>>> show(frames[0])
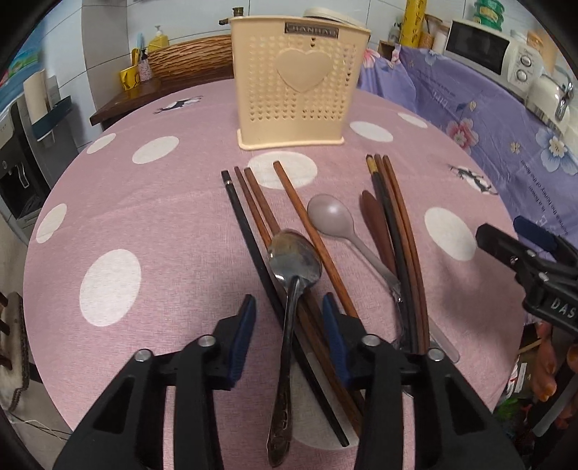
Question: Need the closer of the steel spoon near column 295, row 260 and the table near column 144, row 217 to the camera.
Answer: steel spoon

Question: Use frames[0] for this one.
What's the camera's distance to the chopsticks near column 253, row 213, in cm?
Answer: 17.4

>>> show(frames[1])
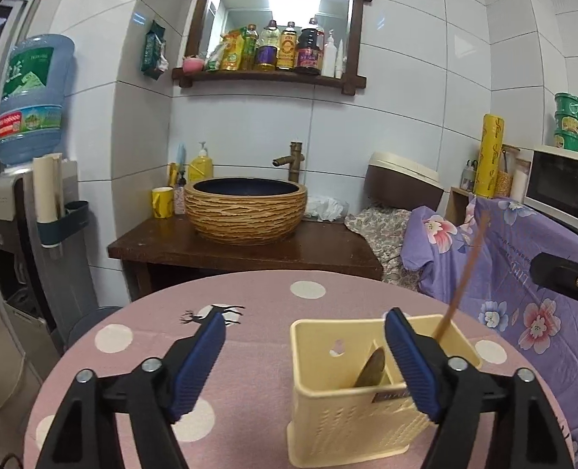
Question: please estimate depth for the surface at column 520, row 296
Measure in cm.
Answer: 54.1

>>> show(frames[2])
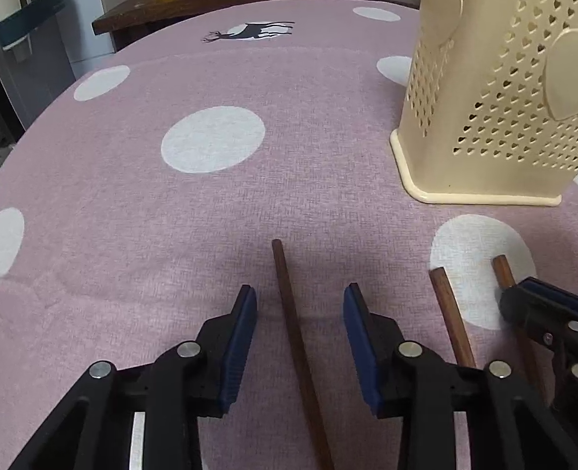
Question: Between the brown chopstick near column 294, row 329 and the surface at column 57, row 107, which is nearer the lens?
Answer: brown chopstick near column 294, row 329

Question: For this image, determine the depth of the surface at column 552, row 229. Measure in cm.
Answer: 14.4

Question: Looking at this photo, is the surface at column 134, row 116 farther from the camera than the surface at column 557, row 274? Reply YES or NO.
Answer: YES

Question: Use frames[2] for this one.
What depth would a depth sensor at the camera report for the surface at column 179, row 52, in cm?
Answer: 27.4

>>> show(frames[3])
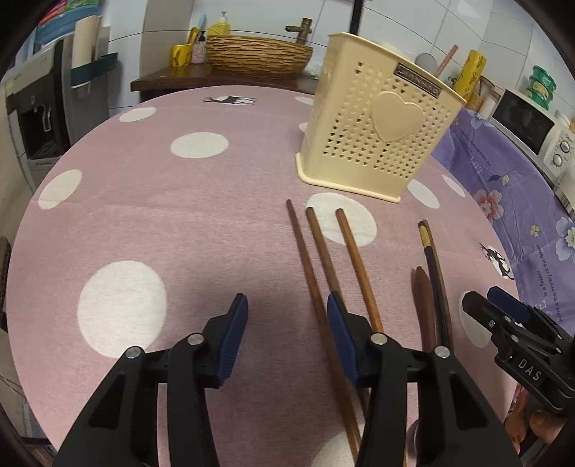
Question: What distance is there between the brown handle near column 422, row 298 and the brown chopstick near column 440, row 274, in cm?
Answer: 4.5

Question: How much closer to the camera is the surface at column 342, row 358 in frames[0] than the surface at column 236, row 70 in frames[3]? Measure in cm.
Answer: 44.6

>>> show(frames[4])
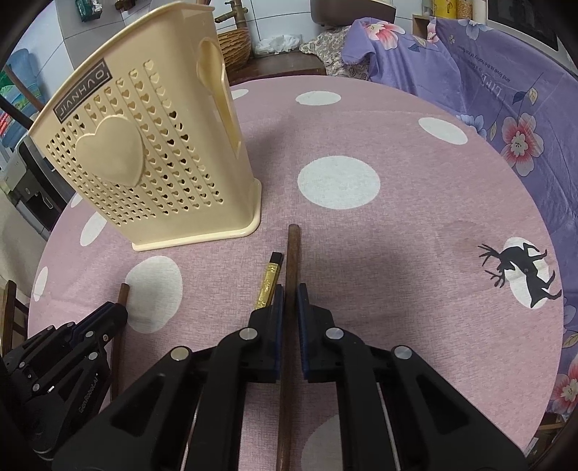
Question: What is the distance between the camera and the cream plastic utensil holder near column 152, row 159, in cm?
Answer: 10.2

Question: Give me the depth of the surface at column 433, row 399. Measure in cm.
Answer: 4.3

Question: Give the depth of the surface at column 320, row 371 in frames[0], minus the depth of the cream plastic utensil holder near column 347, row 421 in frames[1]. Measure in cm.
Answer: -3.2

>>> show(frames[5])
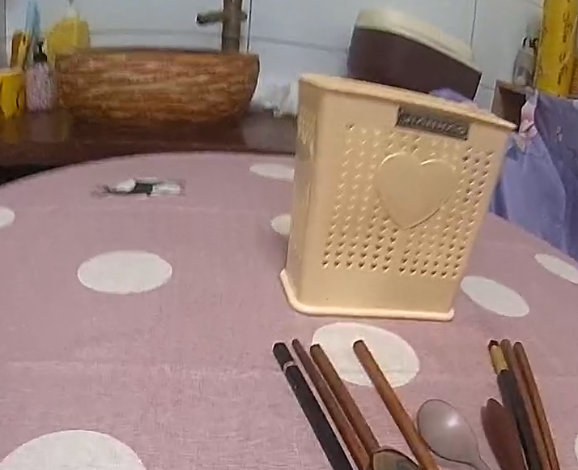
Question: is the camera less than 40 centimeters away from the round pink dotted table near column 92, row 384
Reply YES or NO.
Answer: YES

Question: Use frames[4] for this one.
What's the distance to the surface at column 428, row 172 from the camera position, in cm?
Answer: 17.4

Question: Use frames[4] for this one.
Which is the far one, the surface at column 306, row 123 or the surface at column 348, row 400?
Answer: surface at column 306, row 123

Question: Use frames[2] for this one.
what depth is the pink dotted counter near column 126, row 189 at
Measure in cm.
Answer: 16.7

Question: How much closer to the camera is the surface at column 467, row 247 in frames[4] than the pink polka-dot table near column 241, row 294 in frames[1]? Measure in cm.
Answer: 35.9

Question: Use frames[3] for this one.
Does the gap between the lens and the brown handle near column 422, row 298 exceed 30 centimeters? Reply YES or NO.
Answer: NO

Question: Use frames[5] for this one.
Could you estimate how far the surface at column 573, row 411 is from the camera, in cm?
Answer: 28.8

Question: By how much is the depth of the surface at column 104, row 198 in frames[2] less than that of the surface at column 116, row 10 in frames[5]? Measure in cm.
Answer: 90.1

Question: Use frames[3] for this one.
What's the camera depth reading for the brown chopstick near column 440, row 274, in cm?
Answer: 17.4

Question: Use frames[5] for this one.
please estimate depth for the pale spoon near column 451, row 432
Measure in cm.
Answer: 23.4

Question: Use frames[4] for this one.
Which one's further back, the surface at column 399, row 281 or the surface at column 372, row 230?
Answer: surface at column 372, row 230

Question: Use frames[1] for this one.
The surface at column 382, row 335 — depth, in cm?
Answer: 19.7

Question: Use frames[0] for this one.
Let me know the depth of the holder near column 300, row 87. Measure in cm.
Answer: 18.5

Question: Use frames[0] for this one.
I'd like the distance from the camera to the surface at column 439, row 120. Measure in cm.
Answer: 59.4

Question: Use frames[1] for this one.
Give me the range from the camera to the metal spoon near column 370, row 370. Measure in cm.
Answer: 18.3

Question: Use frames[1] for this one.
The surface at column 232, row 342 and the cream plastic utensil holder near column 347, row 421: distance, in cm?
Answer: 25.1

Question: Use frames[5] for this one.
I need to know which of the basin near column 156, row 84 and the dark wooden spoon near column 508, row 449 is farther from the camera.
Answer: basin

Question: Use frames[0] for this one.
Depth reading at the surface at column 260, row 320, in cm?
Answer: 12.9

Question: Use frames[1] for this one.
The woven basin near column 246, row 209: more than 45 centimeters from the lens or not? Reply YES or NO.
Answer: YES

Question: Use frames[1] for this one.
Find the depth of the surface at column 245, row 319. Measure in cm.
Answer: 41.6

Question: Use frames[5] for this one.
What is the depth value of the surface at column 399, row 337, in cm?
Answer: 33.3

